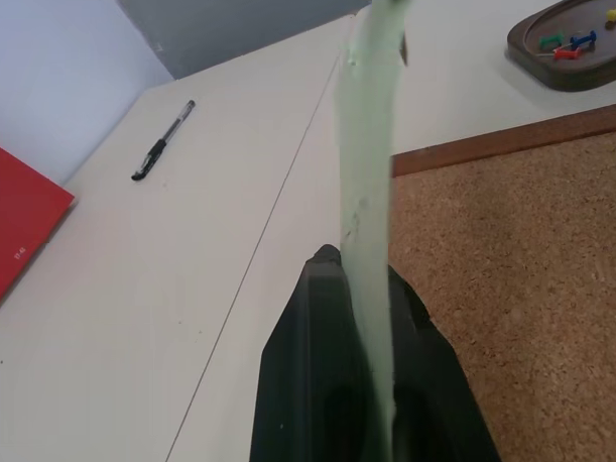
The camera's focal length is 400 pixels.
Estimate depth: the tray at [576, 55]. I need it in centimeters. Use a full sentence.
The photo places the tray at [576, 55] at a depth of 22.6 cm.
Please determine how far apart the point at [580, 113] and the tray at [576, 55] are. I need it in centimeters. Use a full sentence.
A string stretched from the point at [580, 113] to the tray at [576, 55] would measure 5.6 cm.
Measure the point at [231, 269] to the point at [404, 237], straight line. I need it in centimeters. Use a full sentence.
The real-world distance between the point at [231, 269] and the point at [404, 237] is approximately 11.9 cm.
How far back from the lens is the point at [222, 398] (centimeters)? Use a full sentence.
From where the picture was taken, the point at [222, 398] is about 19.8 cm away.
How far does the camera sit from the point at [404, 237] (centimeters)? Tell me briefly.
The depth of the point at [404, 237] is 19.6 cm.
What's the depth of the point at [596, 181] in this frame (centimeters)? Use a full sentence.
The camera's distance to the point at [596, 181] comes out to 16.9 cm.
